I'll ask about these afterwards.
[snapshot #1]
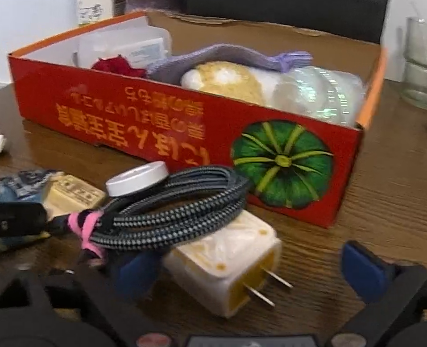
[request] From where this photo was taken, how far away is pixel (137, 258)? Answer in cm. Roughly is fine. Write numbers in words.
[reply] twelve centimetres
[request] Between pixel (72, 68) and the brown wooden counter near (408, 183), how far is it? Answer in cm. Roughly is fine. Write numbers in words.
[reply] twenty-seven centimetres
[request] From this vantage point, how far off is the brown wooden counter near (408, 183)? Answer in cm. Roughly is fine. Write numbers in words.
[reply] twenty-three centimetres
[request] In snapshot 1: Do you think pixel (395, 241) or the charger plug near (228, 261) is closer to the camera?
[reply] the charger plug near (228, 261)
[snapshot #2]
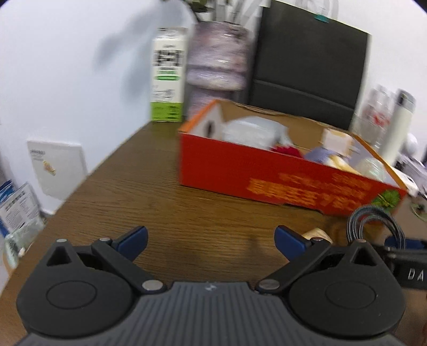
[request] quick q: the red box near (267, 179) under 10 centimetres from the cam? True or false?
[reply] false
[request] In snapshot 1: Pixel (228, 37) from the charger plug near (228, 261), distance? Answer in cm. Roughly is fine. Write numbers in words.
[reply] thirty-three centimetres
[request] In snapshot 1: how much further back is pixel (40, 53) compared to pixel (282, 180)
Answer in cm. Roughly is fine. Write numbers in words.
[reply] twelve centimetres
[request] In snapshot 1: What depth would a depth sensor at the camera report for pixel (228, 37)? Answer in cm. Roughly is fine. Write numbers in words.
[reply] forty centimetres
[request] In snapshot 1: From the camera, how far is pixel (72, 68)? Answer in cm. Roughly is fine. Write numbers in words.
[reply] twenty-two centimetres
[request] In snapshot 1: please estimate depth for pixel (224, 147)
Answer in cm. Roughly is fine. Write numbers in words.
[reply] nineteen centimetres
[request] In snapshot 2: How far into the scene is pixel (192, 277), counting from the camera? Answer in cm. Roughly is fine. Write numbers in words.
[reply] fifteen centimetres
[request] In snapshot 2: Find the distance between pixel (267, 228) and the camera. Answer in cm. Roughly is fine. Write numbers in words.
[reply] twenty-one centimetres
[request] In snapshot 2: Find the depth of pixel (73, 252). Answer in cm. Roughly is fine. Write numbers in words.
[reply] seven centimetres
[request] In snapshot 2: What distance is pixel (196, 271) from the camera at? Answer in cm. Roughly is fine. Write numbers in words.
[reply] sixteen centimetres
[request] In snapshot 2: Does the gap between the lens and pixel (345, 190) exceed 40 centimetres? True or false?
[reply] false
